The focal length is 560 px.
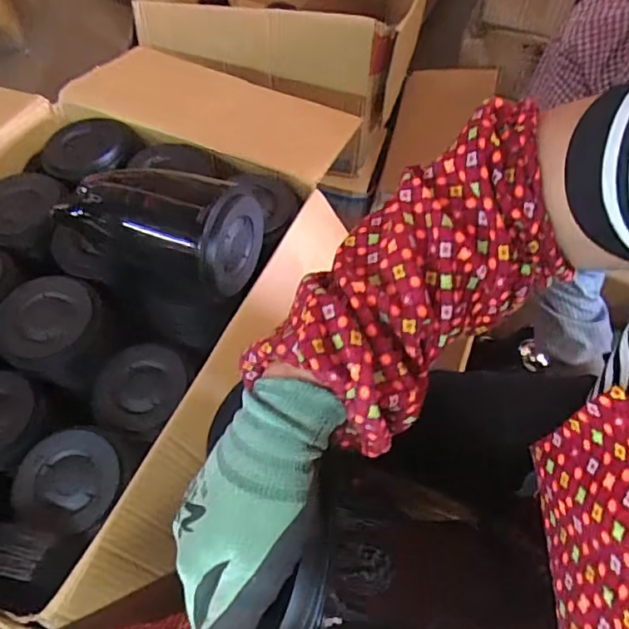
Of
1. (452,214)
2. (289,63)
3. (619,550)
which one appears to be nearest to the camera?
(619,550)

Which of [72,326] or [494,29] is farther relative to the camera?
[494,29]

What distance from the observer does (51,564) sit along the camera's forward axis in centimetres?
52.1

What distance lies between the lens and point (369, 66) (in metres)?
1.099

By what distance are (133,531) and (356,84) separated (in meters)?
0.961

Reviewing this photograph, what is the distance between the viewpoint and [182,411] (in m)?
0.576

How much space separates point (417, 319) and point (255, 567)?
0.148 metres

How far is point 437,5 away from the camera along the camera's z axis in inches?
90.11

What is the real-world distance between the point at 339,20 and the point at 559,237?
2.653ft

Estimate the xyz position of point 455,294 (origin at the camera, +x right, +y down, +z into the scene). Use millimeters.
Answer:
(77, -11, 305)

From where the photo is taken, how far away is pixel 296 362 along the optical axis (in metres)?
0.285

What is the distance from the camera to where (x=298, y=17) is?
96.1 centimetres

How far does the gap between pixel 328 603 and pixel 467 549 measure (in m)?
0.102

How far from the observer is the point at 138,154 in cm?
79.5

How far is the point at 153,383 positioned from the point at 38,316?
0.156 m

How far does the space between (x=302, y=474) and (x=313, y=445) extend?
0.051 ft

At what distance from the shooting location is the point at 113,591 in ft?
1.753

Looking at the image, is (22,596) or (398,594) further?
(22,596)

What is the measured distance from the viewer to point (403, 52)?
43.22 inches

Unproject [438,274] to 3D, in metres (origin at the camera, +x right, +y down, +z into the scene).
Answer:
(0.069, -0.023, 0.311)

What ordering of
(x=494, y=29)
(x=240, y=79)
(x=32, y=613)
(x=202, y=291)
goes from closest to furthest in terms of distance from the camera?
1. (x=32, y=613)
2. (x=202, y=291)
3. (x=240, y=79)
4. (x=494, y=29)

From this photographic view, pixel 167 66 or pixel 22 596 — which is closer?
pixel 22 596

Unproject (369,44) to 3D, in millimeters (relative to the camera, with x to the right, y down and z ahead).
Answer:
(104, -506, 1044)
